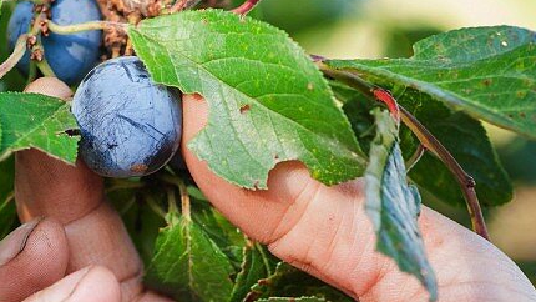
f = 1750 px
Is the blue plum at [126, 119] in excess of 0.2 m from the lens?
Answer: Yes.
What's the distance from my viewpoint to point [241, 60]? [m]
Answer: 0.362
I need to know if point [55, 58] is closer than 0.3 m to the camera.
Answer: No.
